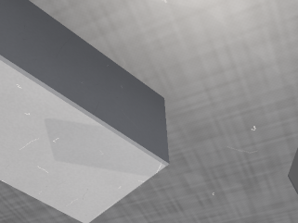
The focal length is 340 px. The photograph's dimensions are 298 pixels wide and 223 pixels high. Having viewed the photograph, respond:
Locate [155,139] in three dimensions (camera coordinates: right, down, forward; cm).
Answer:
(0.2, 0.9, 11.2)

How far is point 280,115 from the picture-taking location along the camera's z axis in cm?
14.3

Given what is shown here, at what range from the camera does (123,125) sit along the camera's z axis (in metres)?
0.104

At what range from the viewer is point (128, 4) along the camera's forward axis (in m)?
0.112

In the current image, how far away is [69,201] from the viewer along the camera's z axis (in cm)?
12.0

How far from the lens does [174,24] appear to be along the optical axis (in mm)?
117

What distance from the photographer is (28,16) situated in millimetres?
103

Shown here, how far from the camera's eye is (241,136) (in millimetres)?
150

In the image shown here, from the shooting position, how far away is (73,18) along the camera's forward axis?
0.115 metres

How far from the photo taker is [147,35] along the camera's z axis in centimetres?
11.9
